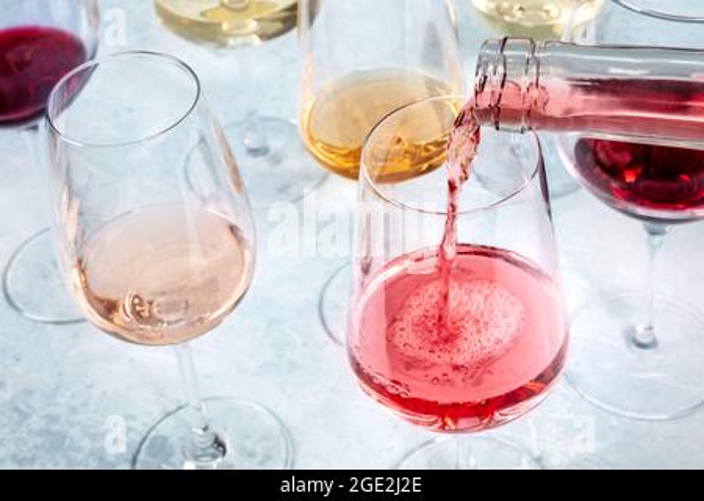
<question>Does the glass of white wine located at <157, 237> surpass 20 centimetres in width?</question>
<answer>no</answer>
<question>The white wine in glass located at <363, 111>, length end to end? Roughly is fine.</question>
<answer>about 7 centimetres</answer>
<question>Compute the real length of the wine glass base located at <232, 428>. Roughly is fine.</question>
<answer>about 7 centimetres</answer>
